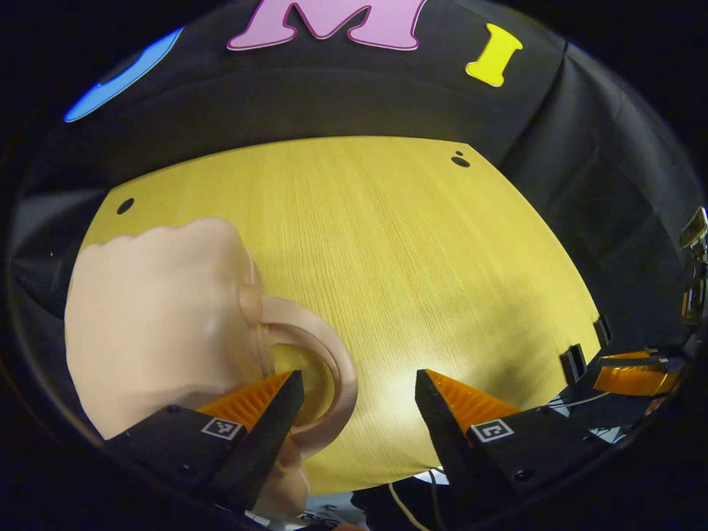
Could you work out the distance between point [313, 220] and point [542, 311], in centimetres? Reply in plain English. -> The real-world distance between point [313, 220] and point [542, 311] is approximately 42.9 cm.
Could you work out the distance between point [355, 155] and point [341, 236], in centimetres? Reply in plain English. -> The real-world distance between point [355, 155] and point [341, 236] is approximately 25.4 cm.
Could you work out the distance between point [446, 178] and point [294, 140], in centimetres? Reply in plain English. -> The real-world distance between point [446, 178] and point [294, 140] is approximately 36.2 cm.
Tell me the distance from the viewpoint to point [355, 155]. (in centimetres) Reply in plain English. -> The z-distance from the camera to point [355, 155] is 46.9 cm.
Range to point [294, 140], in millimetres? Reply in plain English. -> Point [294, 140] has a depth from the camera of 475 mm.
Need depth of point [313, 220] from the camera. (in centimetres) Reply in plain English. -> The camera is separated from point [313, 220] by 35.6 cm.
